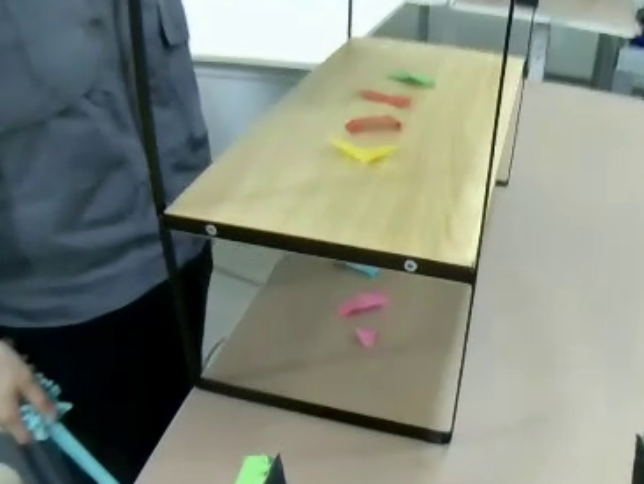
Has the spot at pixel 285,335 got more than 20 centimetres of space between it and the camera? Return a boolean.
True
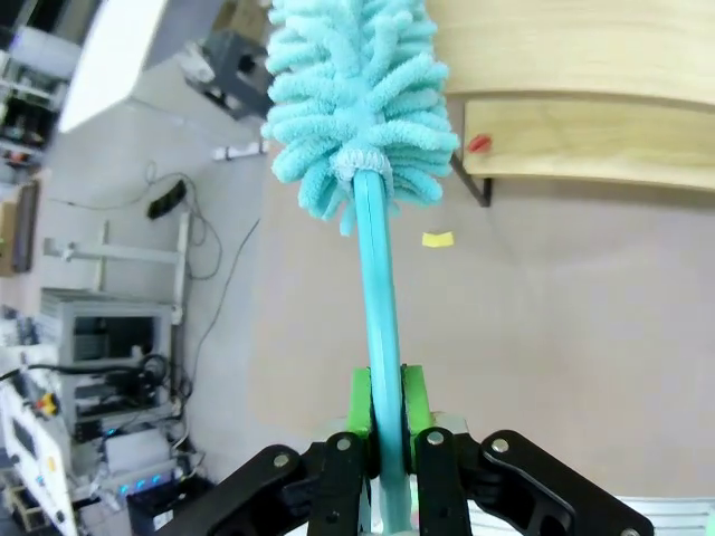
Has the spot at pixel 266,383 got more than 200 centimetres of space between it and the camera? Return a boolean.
False
